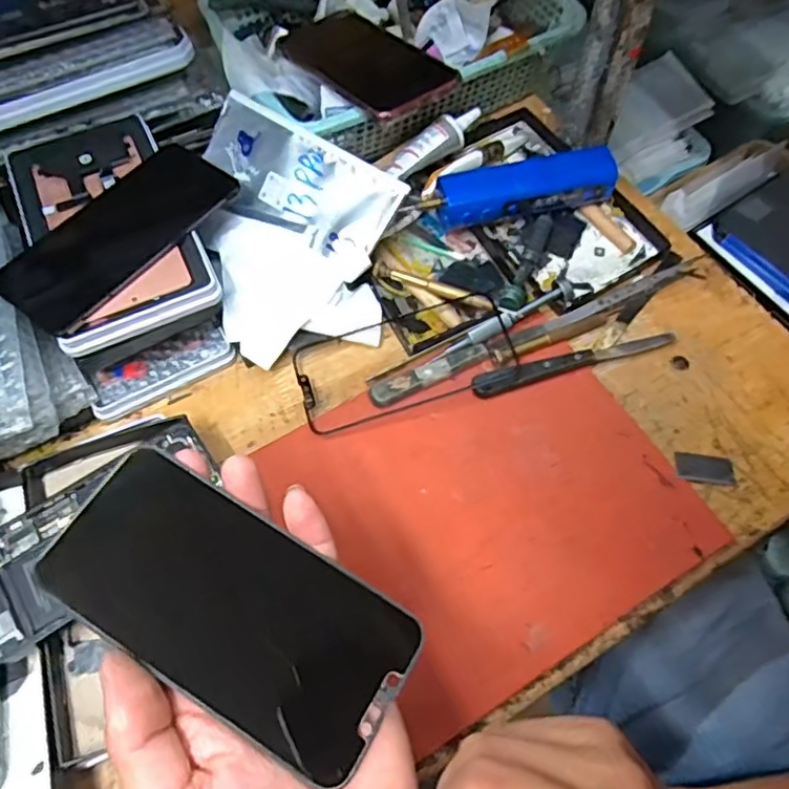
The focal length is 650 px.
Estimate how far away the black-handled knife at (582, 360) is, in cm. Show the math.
Opposite edges: (471, 390), (672, 333)
True size across the line of sight ≈ 14.5 cm
Size in the image = √((672 − 471)² + (390 − 333)²) = 209 px
Distance = focal length × true size / size in the image = 650 × 14.5 / 209 = 45.1 cm
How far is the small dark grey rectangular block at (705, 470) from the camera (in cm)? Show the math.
Opposite edges: (674, 465), (735, 473)
True size across the line of sight ≈ 3.9 cm
Size in the image = √((735 − 674)² + (473 − 465)²) = 62 px
Distance = focal length × true size / size in the image = 650 × 3.9 / 62 = 40.9 cm
